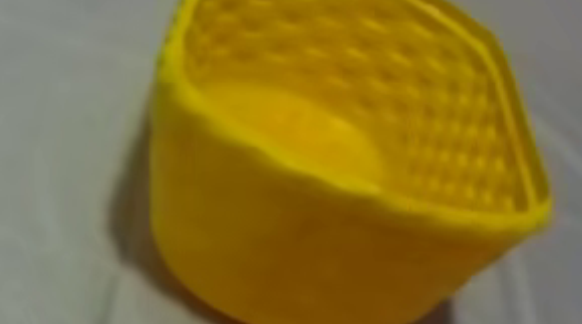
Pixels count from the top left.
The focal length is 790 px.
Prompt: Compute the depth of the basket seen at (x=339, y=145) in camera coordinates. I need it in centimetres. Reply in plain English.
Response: Measured from the camera, the basket seen at (x=339, y=145) is 48.6 centimetres away.

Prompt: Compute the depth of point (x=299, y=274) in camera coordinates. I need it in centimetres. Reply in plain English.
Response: Measured from the camera, point (x=299, y=274) is 31.4 centimetres away.

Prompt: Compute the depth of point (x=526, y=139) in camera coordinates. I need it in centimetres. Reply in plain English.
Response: Measured from the camera, point (x=526, y=139) is 37.0 centimetres away.

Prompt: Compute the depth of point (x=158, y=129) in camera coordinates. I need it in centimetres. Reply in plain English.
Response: Measured from the camera, point (x=158, y=129) is 30.9 centimetres away.

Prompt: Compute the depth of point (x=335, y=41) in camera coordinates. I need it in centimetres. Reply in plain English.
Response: Measured from the camera, point (x=335, y=41) is 48.0 centimetres away.

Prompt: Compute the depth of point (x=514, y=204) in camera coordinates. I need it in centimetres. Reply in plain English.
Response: Measured from the camera, point (x=514, y=204) is 35.4 centimetres away.

